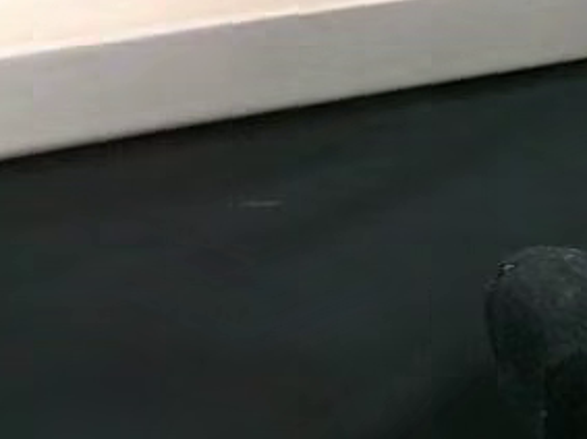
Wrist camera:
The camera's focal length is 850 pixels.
- If I'm looking through this camera, how far away is the point at <473, 154>, in cm? Number only.
= 24.7
- please estimate depth for the point at <100, 177>
(in cm) Number only.
= 21.3
- Of the two, the point at <583, 317> and the point at <328, 361>, which one is farther back?
= point at <328, 361>
- distance camera the point at <341, 148>
(in cm) Number only.
= 24.6
